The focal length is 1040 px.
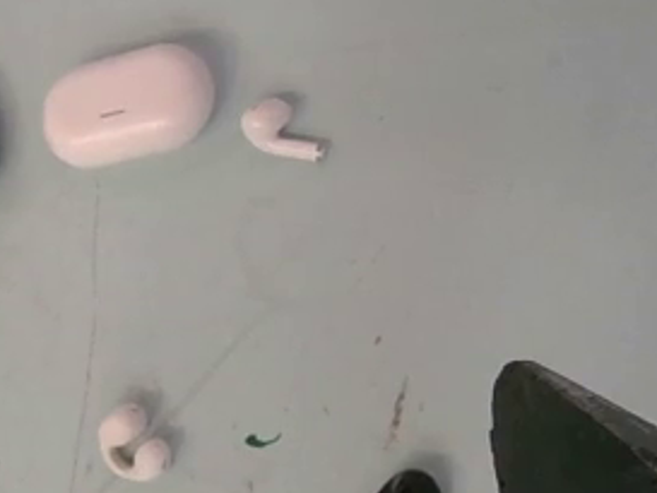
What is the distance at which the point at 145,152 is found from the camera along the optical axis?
370mm

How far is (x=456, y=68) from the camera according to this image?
35.7cm

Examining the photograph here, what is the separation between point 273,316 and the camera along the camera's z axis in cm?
35.2

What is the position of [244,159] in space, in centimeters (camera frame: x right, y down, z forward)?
(-3.1, -3.1, 37.1)

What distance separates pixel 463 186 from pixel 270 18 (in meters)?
0.10

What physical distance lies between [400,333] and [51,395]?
0.425 feet

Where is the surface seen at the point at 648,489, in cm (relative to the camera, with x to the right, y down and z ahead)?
(3.0, 2.3, 10.2)

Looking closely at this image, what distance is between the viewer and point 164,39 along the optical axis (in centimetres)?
39.3

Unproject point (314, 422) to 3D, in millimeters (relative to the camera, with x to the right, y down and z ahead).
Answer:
(-6, 57, 339)

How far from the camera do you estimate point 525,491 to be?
13.8 cm

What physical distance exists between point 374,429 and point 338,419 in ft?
0.04

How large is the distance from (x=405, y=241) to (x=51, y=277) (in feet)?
0.44

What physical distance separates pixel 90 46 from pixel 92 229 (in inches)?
3.01

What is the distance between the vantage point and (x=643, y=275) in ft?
1.06

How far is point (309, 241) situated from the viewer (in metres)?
0.36

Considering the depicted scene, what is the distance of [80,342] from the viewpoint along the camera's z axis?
14.59 inches

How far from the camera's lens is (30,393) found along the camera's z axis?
14.61 inches

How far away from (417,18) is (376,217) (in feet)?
0.24
